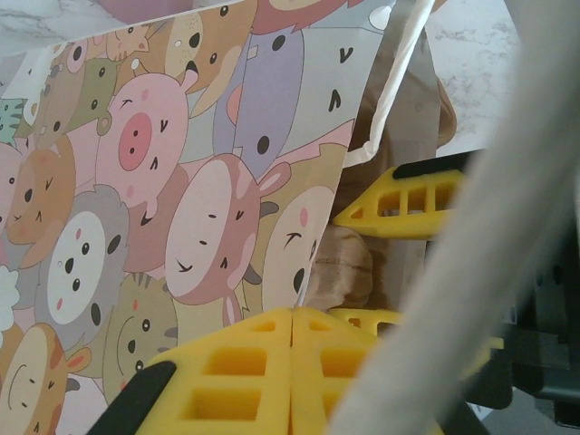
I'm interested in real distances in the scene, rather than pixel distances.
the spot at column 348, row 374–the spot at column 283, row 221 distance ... 7.1 cm
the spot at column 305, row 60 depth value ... 14.3 cm
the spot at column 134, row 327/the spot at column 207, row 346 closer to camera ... the spot at column 207, row 346
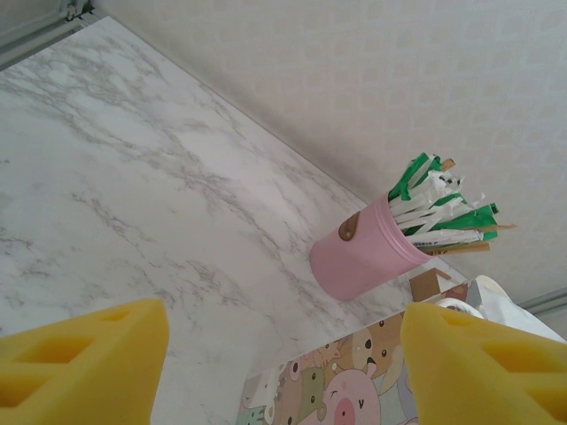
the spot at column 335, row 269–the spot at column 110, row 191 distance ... 30.9 cm
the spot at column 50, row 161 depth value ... 36.7 cm
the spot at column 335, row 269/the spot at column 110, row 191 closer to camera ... the spot at column 110, row 191
